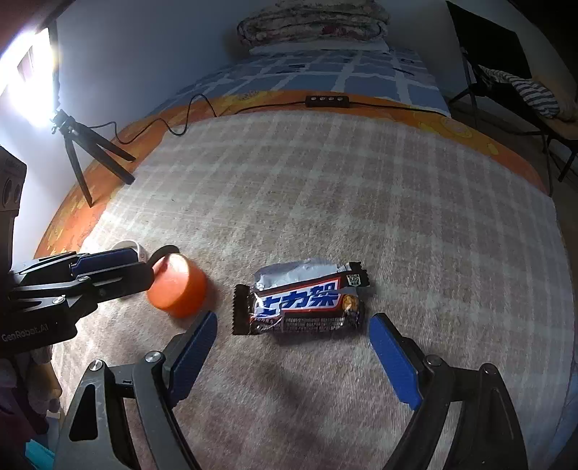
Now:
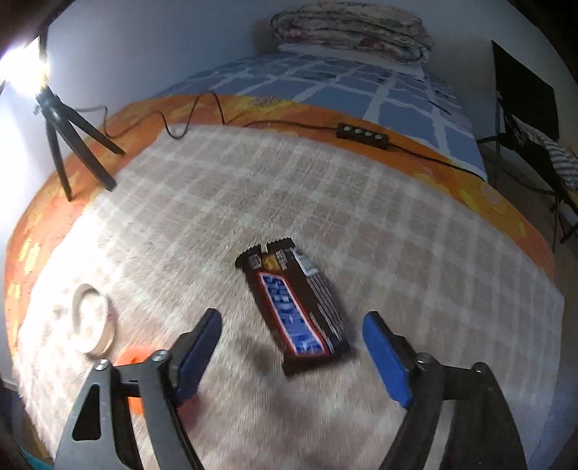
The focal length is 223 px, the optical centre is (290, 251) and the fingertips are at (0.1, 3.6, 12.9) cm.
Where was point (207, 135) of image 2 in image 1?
[204, 126]
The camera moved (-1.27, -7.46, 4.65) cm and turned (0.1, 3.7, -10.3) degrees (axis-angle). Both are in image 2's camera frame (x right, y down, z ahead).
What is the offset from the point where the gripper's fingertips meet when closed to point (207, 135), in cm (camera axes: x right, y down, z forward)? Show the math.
Same point in image 1: (204, 126)
Lens distortion: too large to triangulate
Depth by eye: about 24.7 cm
Right of the camera: about -10.8 cm
Down from the camera: about -15.1 cm
From the fingertips = (right, down, depth) - fingertips = (-10.8, -15.1, 24.7) - (0.1, 3.6, 12.9) = (-10.9, -18.7, 11.8) cm
Is that point where the fingertips would close? no
